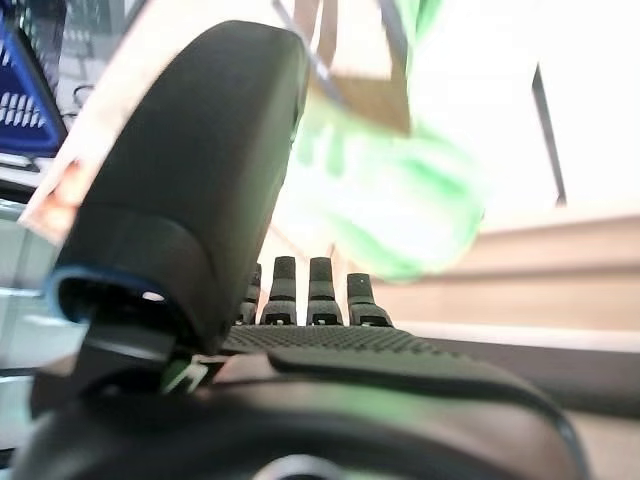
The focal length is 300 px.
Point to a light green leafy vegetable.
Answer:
(399, 190)

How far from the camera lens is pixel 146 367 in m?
0.055

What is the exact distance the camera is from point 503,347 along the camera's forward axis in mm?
285
